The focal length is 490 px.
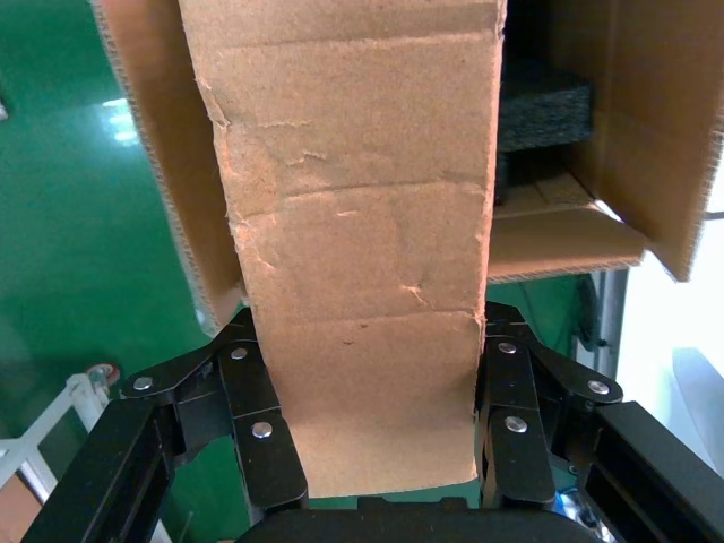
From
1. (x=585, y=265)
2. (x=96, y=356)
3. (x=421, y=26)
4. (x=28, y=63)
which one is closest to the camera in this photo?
(x=421, y=26)

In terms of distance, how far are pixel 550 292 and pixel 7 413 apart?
172.5 centimetres

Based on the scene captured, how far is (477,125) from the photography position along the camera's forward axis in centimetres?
9.9

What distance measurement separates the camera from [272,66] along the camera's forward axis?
0.09 m

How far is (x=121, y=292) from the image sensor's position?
50.29 inches

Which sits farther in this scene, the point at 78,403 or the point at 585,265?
the point at 78,403

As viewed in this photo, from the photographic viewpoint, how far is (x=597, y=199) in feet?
1.27

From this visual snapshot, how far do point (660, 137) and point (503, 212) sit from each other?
0.449 ft

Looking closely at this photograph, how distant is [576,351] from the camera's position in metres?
1.28

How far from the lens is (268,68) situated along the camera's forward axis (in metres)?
0.09

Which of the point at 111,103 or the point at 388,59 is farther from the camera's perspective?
the point at 111,103

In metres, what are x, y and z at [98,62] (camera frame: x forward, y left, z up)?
(0.977, 0.532, 0.423)

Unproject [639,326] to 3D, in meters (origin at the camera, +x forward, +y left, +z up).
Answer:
(0.957, -0.533, -0.106)

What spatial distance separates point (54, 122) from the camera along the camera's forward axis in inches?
41.15

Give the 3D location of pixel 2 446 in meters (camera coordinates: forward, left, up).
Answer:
(1.044, 0.791, -0.385)

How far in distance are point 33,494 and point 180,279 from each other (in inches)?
22.44

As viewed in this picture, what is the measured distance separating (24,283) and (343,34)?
4.912ft

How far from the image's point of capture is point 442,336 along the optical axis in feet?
0.40

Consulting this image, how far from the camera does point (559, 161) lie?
0.46 meters

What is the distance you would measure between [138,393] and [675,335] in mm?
1074

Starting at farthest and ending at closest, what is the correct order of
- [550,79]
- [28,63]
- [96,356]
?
[96,356] > [28,63] > [550,79]

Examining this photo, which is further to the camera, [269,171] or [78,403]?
[78,403]
